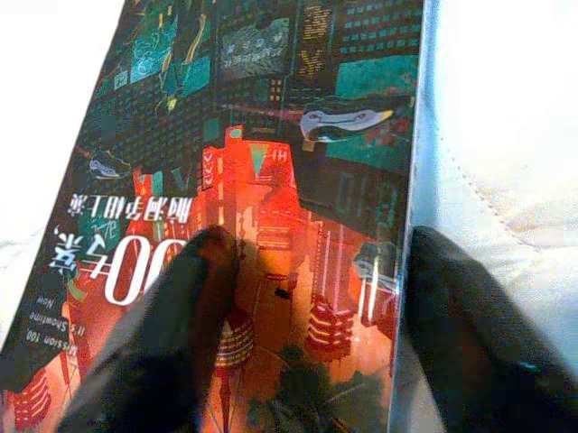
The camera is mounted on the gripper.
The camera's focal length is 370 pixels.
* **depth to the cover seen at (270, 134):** 10.8 cm
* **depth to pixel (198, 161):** 11.9 cm
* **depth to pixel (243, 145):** 11.2 cm
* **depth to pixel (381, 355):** 8.0 cm
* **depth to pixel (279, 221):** 10.1 cm
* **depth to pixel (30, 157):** 17.3 cm
